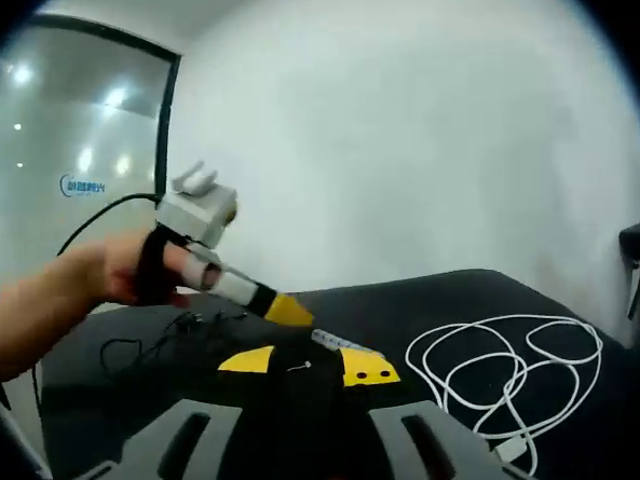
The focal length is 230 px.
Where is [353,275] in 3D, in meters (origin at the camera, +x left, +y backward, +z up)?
(-0.094, -0.631, -0.100)

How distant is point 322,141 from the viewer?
0.644 metres

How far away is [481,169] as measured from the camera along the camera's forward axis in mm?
463

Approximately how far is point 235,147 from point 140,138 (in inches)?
26.00

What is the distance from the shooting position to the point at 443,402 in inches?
4.55

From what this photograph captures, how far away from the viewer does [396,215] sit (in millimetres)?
571

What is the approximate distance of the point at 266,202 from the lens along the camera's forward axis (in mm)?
738

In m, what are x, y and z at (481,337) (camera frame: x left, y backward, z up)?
(-0.180, -0.188, -0.105)

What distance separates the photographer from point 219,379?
0.069 meters

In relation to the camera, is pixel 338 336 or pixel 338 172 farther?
pixel 338 172

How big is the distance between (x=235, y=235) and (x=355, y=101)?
0.619 meters

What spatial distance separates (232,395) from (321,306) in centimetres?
42.4

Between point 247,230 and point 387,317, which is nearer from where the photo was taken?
point 387,317

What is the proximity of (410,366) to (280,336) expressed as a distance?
0.219 m

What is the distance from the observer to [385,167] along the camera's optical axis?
0.573m

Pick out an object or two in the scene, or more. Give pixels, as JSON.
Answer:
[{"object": "white wire", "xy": [512, 364]}]

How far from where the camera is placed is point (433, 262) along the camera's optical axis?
0.539 m
